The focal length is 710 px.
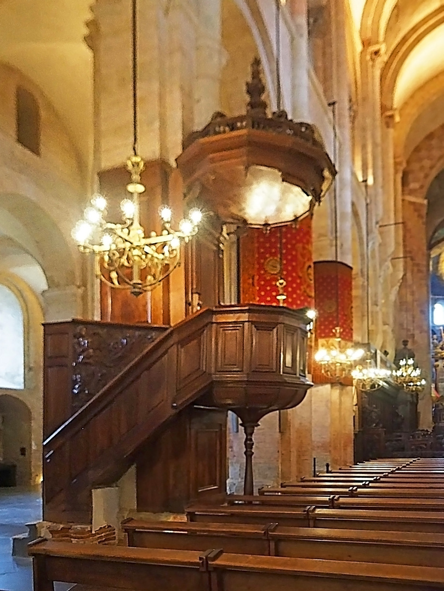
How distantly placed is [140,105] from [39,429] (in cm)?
1085

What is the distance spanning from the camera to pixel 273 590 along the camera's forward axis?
118 inches

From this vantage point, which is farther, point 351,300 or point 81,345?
point 351,300

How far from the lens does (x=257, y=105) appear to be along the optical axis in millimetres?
7750

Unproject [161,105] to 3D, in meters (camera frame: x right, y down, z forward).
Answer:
(-0.70, -2.18, 8.20)

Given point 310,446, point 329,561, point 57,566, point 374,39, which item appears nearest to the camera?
point 329,561

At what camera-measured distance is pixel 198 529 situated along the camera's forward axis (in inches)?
161

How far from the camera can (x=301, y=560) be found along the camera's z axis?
3043 millimetres

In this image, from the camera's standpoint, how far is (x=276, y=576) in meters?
2.98

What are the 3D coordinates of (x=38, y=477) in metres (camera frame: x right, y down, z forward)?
(-4.26, 4.24, 16.59)

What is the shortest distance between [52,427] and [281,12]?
29.1 ft

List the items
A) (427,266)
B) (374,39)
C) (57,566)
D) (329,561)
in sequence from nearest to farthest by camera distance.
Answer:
(329,561)
(57,566)
(374,39)
(427,266)

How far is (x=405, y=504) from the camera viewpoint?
17.4ft

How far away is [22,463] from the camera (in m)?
16.7

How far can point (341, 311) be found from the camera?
48.0 ft

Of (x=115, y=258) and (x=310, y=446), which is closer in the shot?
(x=115, y=258)

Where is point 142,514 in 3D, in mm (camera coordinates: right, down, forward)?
(-765, 2102, 6852)

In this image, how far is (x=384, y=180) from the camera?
81.4ft

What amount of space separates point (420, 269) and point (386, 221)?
5.96 m

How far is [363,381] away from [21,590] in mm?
14380

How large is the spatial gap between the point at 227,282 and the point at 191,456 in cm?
542

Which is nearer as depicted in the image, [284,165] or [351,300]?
[284,165]

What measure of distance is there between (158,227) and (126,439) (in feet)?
8.12
